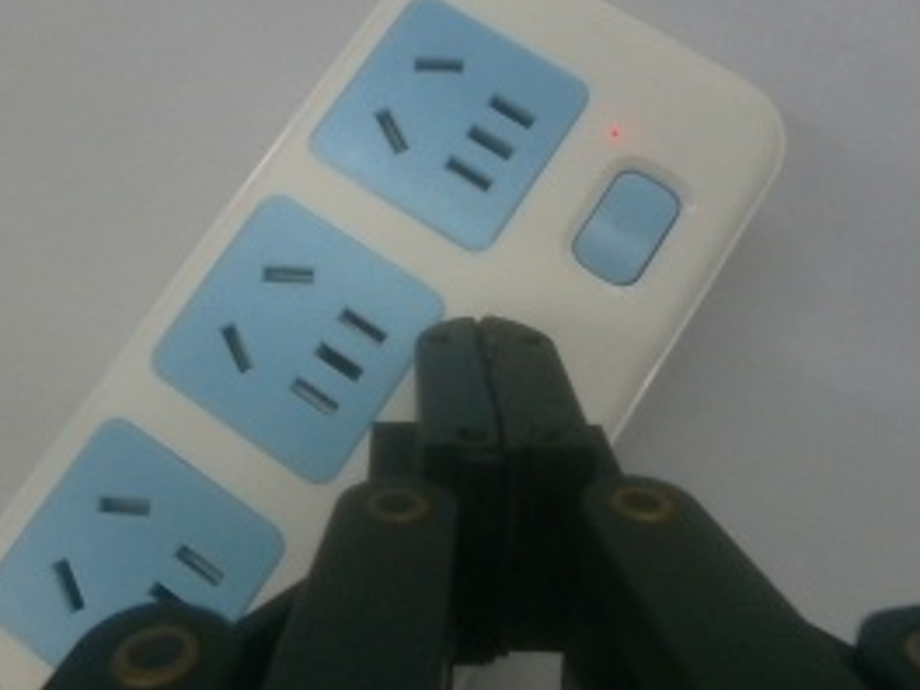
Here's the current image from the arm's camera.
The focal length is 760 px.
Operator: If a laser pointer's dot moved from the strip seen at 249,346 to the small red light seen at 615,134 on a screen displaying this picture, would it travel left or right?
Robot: Right
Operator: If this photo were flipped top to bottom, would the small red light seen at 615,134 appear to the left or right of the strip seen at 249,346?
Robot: Right
